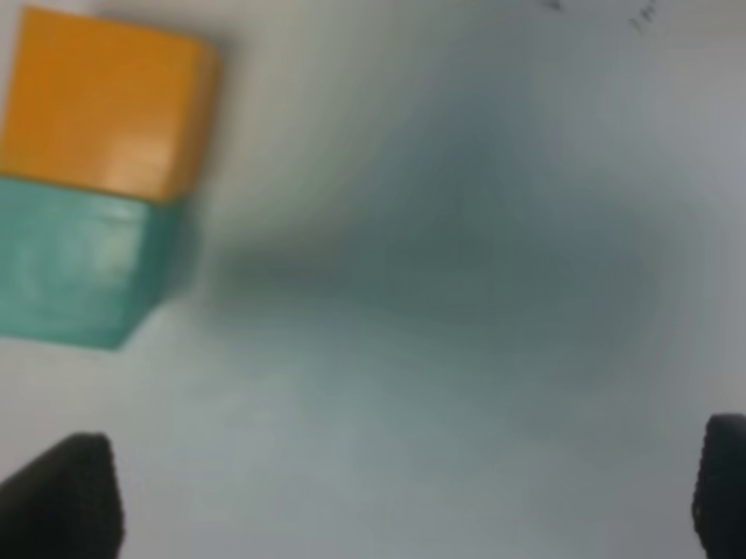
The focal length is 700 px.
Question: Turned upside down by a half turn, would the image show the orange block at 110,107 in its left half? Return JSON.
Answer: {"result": "no"}

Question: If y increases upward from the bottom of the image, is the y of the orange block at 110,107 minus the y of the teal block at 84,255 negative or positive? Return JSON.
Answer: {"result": "positive"}

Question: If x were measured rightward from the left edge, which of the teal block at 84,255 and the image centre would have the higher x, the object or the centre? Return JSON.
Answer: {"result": "the centre"}

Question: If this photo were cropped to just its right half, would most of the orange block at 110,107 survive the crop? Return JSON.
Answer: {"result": "no"}

